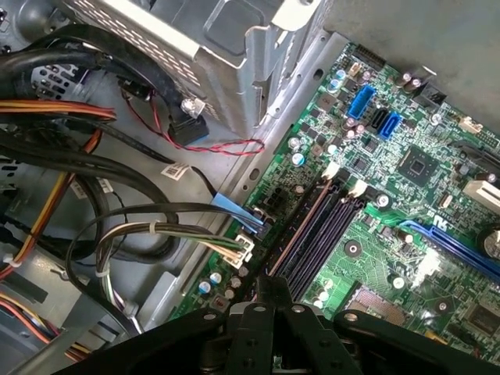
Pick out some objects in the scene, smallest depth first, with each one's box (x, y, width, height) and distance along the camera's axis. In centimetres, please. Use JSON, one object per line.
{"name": "black cable", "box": [0, 48, 107, 32], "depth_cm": 11.5}
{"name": "black cable", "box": [25, 24, 157, 83], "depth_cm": 13.0}
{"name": "orange wire bundle", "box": [0, 100, 116, 20], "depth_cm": 15.2}
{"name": "black cable", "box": [0, 132, 180, 131], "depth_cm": 15.6}
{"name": "black cable", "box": [0, 113, 217, 84], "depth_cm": 16.3}
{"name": "black cable", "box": [65, 203, 183, 134], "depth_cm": 17.1}
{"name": "black cable", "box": [0, 226, 23, 24], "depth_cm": 17.2}
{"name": "black cable", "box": [0, 176, 109, 84], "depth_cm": 17.3}
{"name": "orange wire bundle", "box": [0, 293, 91, 69], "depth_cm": 20.2}
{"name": "green motherboard", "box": [171, 44, 329, 321], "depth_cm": 21.1}
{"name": "thin red wire", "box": [150, 98, 115, 58], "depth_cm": 22.7}

